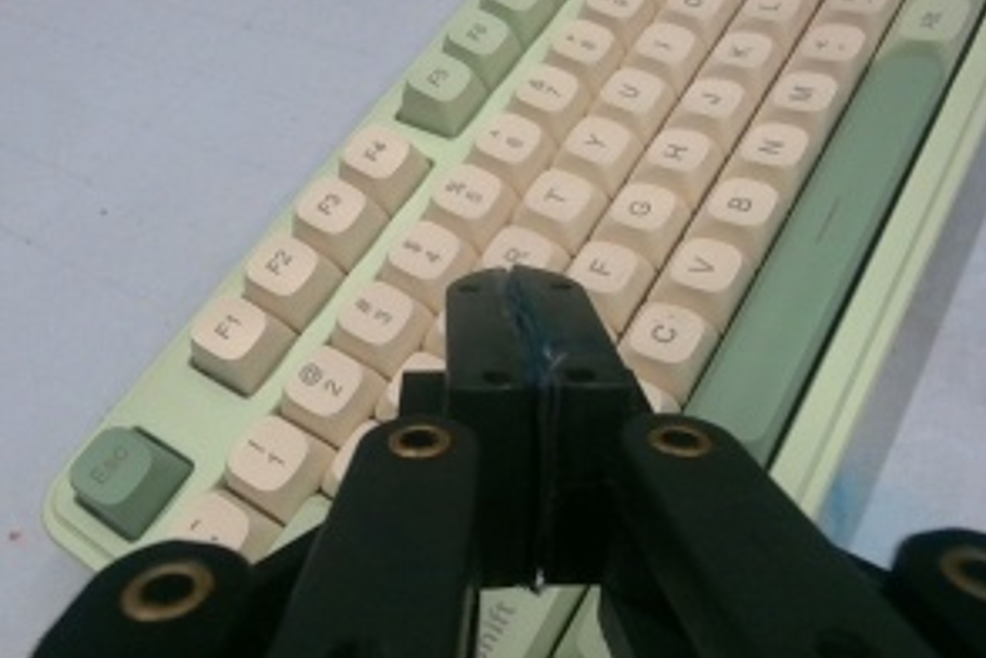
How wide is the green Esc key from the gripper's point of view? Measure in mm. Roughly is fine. I'd say 19 mm.
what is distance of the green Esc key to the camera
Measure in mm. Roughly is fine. Roughly 146 mm from the viewpoint.
